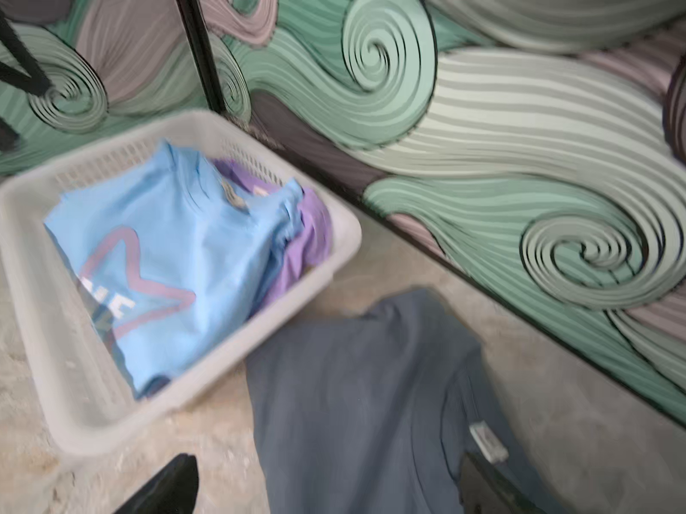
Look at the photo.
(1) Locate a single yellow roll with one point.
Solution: not found
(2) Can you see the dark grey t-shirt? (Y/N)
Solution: Y
